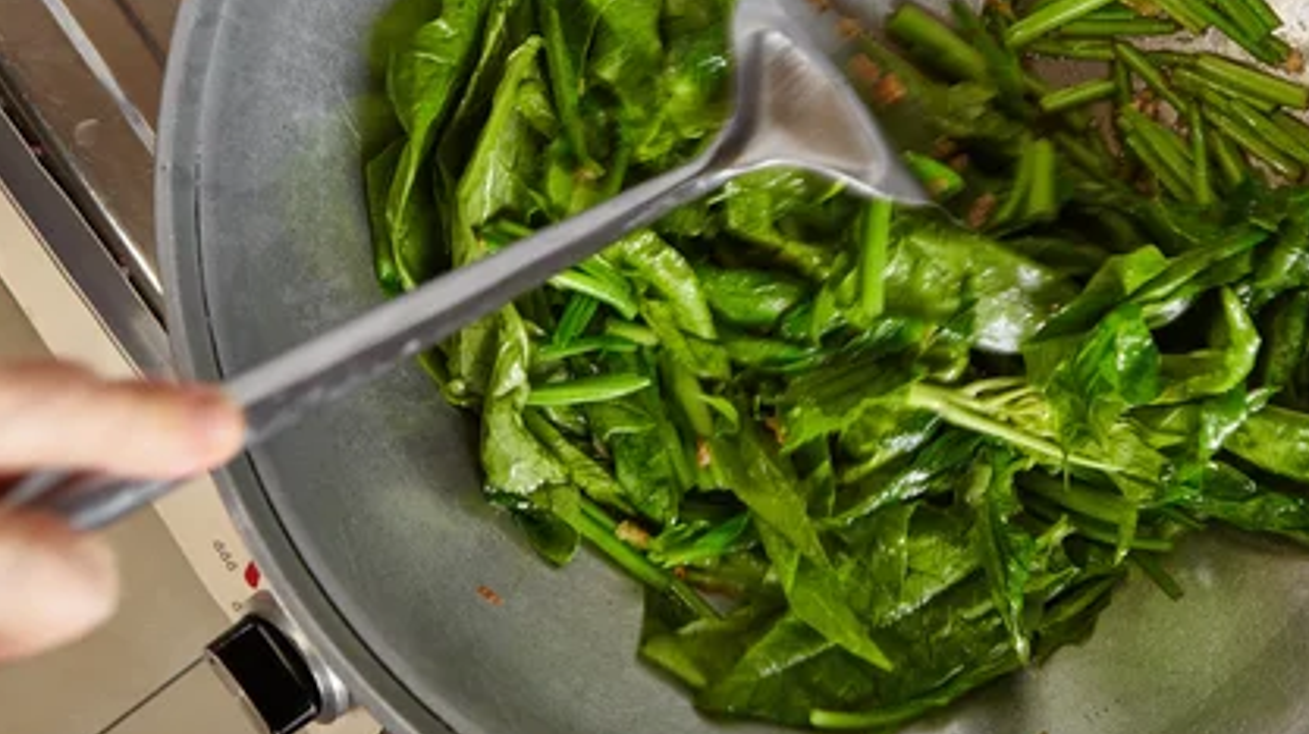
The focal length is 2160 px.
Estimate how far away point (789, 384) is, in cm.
65.2
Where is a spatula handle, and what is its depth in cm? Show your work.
Location: (381, 337)
Endpoints: (17, 506), (720, 167)
Apparent size = sqrt((720 - 17)**2 + (506 - 167)**2) = 780 px
Real size ~ 17.6 cm
Distance = focal length * real size / apparent size = 2160 * 17.6 / 780 = 48.7 cm
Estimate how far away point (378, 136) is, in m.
0.645
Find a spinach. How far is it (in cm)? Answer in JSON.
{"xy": [836, 324], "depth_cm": 64.4}
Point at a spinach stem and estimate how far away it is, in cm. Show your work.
Location: (635, 559)
Endpoints: (576, 512), (714, 616)
Apparent size = sqrt((714 - 576)**2 + (616 - 512)**2) = 173 px
Real size ~ 5.2 cm
Distance = focal length * real size / apparent size = 2160 * 5.2 / 173 = 64.9 cm
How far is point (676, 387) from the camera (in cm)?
65.0
